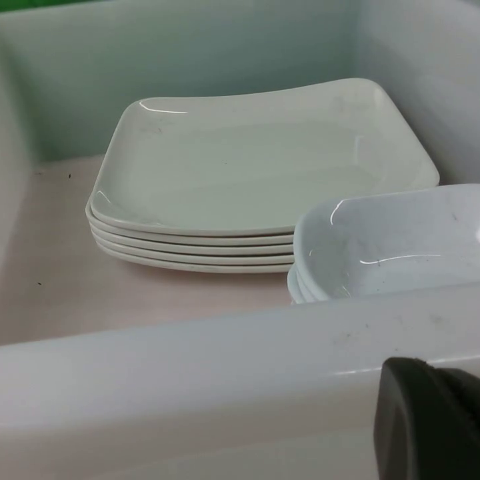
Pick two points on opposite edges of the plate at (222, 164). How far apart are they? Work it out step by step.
Actual span ≈ 24.6 cm
Edge pixels: (97, 178), (421, 145)
Span in the image = √((421 − 97)² + (178 − 145)²) = 326 px
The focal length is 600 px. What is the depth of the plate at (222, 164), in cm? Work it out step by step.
Distance = focal length × actual span ÷ span in the image = 600 × 24.6 ÷ 326 = 45.3 cm
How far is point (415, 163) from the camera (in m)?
0.436
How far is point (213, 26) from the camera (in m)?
0.563
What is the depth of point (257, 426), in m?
0.138
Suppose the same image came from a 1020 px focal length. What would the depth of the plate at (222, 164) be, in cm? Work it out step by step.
Distance = focal length × actual span ÷ span in the image = 1020 × 24.6 ÷ 326 = 77.0 cm
